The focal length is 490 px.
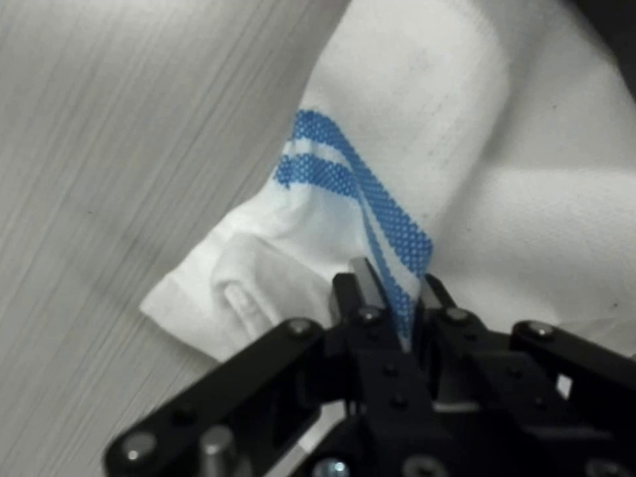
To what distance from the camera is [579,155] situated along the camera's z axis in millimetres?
159

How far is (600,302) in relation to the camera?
163mm

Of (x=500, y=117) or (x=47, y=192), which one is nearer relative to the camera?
(x=500, y=117)

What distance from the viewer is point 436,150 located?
0.483 feet

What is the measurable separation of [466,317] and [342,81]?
0.080m

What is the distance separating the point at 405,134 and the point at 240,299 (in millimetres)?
79

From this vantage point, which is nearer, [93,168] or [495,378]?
[495,378]

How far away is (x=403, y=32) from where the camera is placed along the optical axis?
0.147m

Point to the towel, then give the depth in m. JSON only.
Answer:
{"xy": [438, 119], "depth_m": 0.146}

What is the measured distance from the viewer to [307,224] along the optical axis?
168 mm

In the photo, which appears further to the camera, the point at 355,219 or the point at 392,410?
the point at 355,219

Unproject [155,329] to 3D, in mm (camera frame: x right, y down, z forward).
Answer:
(-67, 38, 197)

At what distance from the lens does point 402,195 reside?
0.150 m

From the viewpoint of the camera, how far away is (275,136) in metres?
0.173

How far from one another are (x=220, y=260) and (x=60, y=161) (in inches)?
2.80

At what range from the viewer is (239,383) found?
0.101 meters

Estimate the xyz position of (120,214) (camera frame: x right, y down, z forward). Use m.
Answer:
(-0.076, -0.009, 0.183)

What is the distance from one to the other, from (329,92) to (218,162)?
0.049 meters
